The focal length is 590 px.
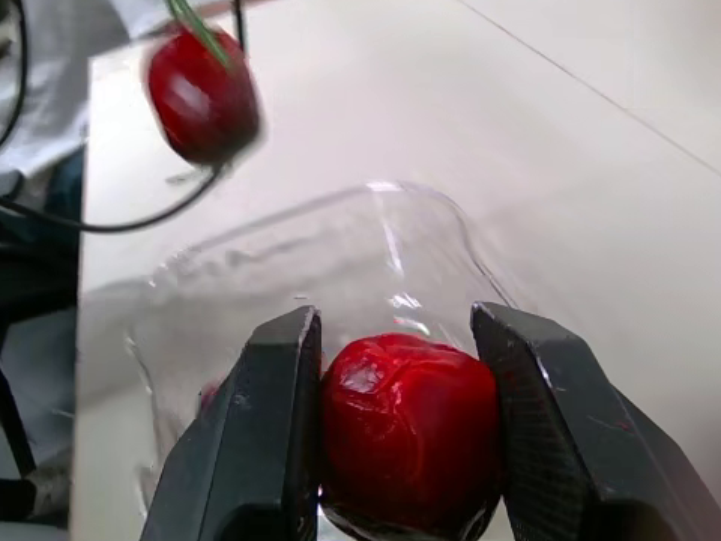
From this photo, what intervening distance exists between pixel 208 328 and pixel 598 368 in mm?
279

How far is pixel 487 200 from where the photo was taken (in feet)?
1.172

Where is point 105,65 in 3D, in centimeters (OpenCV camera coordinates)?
(-28.5, -22.9, 65.2)

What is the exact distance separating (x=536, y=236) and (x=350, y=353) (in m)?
0.263

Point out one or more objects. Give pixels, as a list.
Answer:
- stem (194, 24)

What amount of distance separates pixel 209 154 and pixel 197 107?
1.1 centimetres

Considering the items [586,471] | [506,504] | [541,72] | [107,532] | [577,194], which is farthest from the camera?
[541,72]

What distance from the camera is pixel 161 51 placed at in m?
0.128

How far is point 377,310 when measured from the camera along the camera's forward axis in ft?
1.029

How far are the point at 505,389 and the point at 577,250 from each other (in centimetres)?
25.4

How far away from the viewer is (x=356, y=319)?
1.023ft

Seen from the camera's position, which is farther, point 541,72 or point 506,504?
point 541,72

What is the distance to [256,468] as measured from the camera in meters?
0.061

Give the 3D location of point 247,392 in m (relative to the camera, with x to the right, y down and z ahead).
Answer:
(-0.014, 0.015, 0.070)

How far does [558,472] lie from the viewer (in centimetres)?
6.3

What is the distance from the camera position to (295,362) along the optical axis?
2.97 inches

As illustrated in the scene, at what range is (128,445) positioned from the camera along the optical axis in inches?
11.35

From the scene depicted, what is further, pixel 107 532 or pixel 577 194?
pixel 577 194
